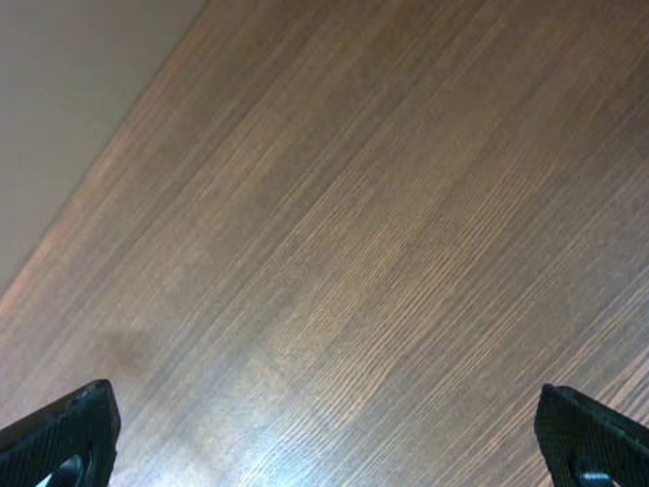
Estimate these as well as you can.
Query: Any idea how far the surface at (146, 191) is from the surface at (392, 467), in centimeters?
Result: Looks like 34.6 cm.
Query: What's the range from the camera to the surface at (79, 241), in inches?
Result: Its depth is about 18.8 in.
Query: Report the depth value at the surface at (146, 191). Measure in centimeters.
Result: 45.5 cm.
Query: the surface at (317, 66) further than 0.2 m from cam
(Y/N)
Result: Y
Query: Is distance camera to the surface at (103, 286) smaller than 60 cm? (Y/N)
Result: Y
